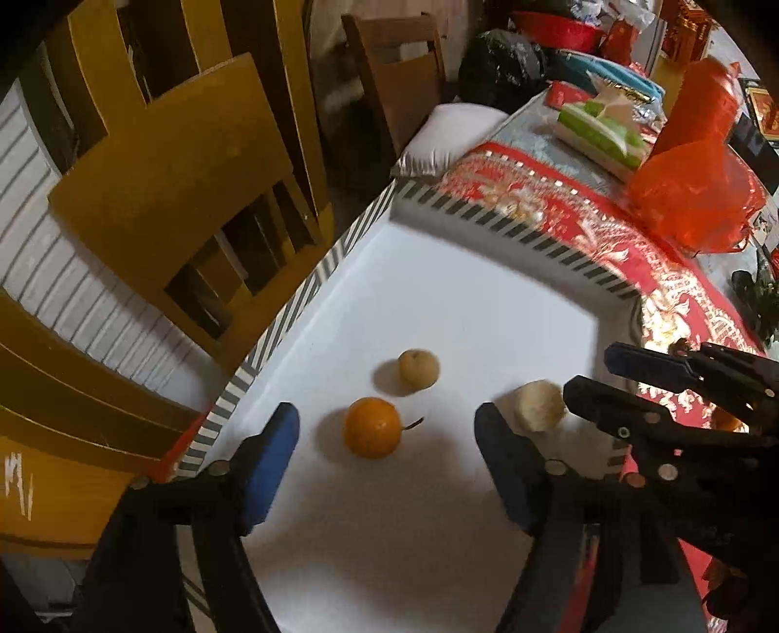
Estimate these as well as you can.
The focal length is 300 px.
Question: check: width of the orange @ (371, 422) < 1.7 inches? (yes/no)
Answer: Yes

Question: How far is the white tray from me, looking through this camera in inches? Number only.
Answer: 5.5

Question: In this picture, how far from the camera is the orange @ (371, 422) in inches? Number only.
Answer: 5.7

